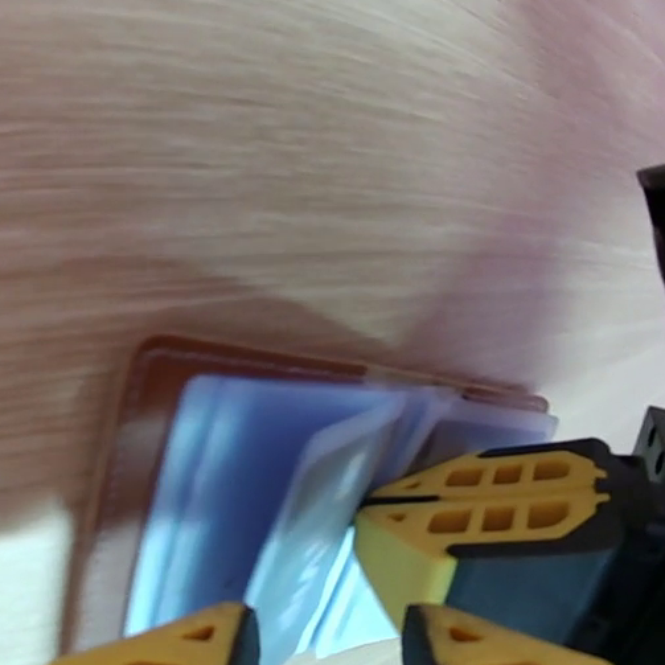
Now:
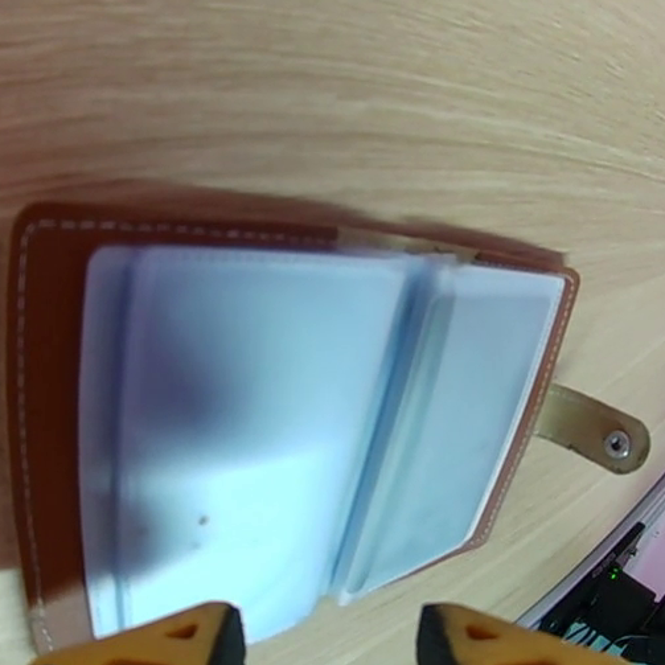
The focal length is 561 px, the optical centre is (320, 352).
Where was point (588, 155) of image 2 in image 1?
[596, 256]
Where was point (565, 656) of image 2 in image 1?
on the gripper
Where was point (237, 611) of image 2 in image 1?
on the gripper
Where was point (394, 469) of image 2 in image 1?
hidden
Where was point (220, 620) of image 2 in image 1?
on the gripper
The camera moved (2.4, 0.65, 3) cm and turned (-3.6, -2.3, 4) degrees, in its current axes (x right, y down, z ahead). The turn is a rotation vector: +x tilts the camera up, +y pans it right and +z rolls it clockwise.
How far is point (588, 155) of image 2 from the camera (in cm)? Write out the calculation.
In image 1: (596, 256)
Lens distortion: too large to triangulate
Estimated depth ~ 15.1 cm
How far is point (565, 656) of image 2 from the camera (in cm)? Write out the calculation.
In image 1: it moves with the camera, so can't triangulate
Estimated depth ~ 6.6 cm
